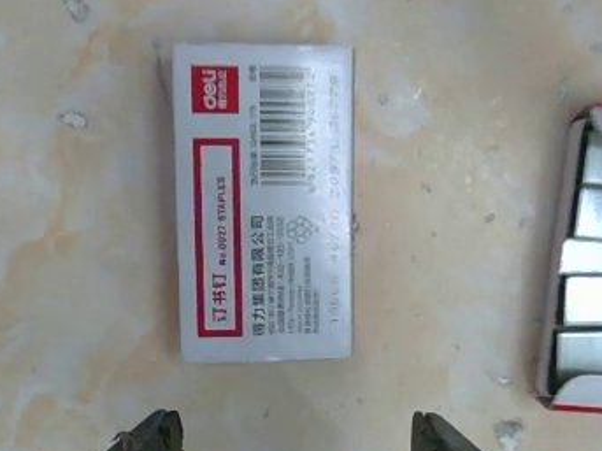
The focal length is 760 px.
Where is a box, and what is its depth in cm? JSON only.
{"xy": [264, 97], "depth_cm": 16.3}
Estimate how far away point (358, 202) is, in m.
0.180
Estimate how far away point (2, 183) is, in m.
0.169
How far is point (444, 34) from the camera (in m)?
0.177
